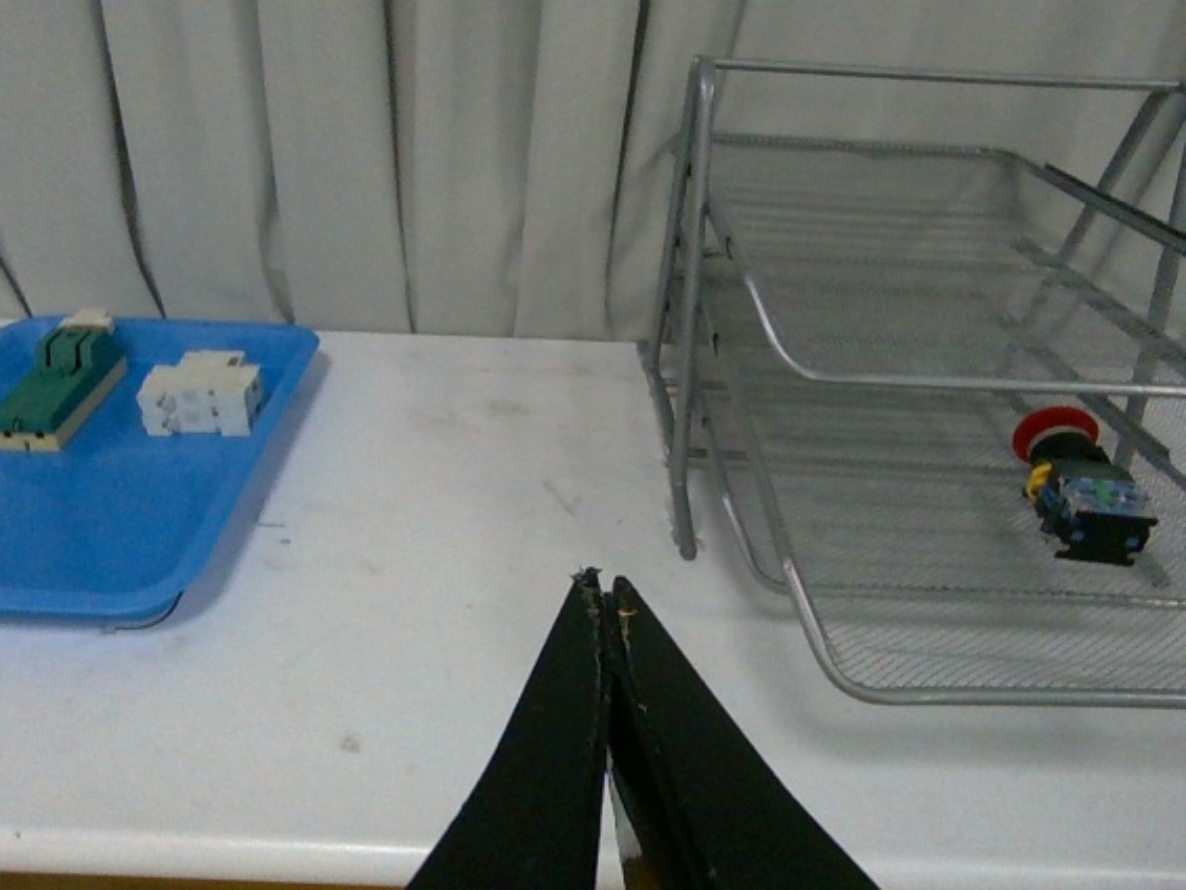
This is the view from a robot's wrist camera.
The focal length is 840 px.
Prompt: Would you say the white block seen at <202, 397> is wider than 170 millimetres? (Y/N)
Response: N

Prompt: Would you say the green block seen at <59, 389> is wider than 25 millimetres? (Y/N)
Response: Y

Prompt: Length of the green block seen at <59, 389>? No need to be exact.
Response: 123 millimetres

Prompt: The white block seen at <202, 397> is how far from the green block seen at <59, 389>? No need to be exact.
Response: 104 millimetres

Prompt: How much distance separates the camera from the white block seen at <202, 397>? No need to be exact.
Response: 586 millimetres

